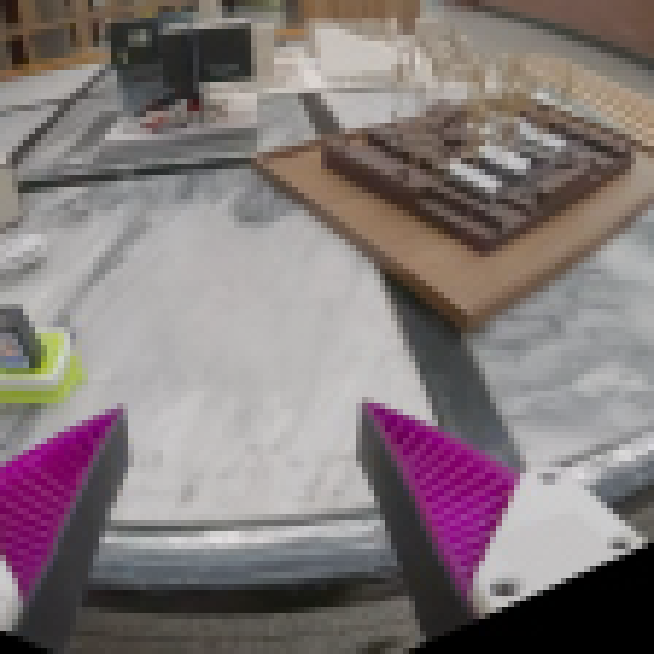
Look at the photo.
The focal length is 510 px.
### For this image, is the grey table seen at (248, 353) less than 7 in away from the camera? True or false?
false

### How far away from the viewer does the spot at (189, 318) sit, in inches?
17.8 in

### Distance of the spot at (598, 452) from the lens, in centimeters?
32.5 cm

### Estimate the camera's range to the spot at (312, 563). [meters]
0.281 m

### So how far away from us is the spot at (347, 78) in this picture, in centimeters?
107.9 cm

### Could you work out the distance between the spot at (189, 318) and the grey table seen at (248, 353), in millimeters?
74 mm

